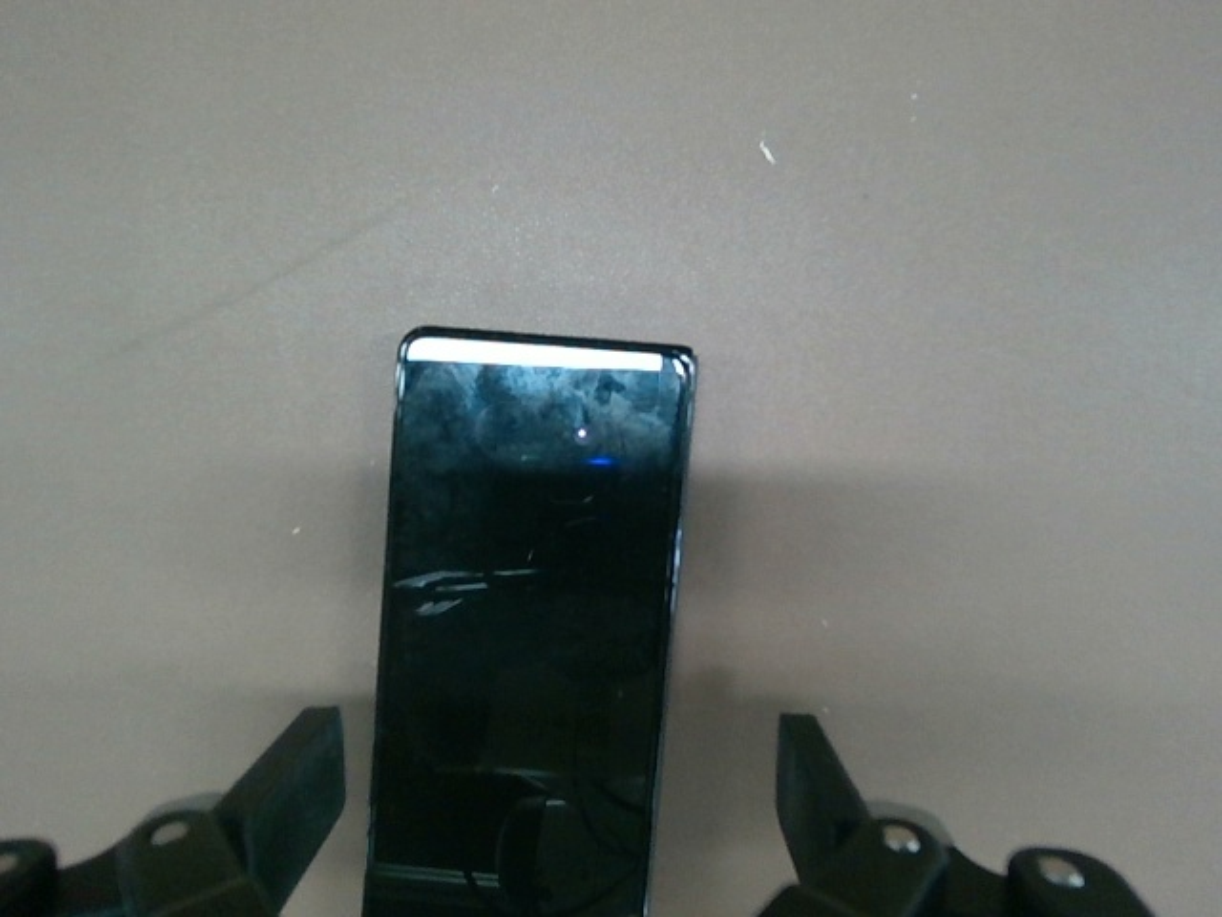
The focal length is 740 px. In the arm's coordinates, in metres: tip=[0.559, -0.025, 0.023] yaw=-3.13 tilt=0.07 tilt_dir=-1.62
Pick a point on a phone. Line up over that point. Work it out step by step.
Phone: pixel (531, 612)
Spot straight below the gripper: (570, 703)
Offset right in the image: about -0.010 m
Offset up in the image: about 0.023 m
Image right, in the arm's axes = (cos(yaw), sin(yaw)) = (cos(-3.13), sin(-3.13)) = (-1.000, -0.012)
Image up, in the arm's axes = (-sin(yaw), cos(yaw)) = (0.012, -1.000)
Move = offset right * image right + offset up * image up = -0.010 * (-1.000, -0.012) + 0.023 * (0.012, -1.000) = (0.010, -0.023) m
Goal = tip + move = (0.559, -0.025) + (0.010, -0.023) = (0.569, -0.048) m
Distance to move = sqrt(0.010^2 + (-0.023)^2) = 0.025 m
Lined up before the move (within 0.02 m)? 0.025 >= 0.02, so no
